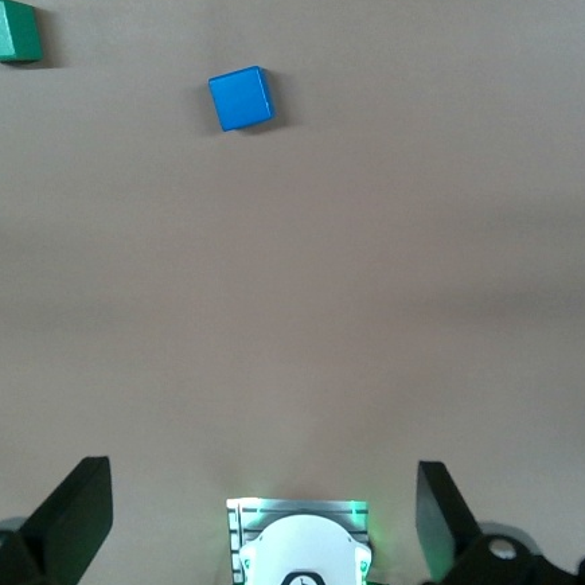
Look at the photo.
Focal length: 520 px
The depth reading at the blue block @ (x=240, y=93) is 19.2 inches.
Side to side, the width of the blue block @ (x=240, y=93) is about 2.0 inches.
